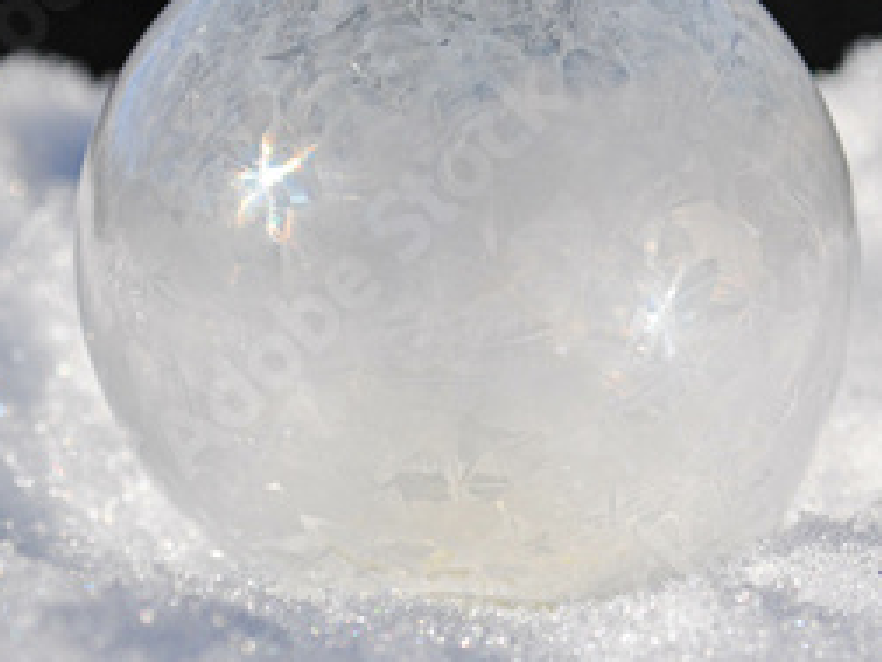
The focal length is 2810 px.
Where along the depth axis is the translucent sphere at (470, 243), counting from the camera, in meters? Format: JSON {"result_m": 0.209}
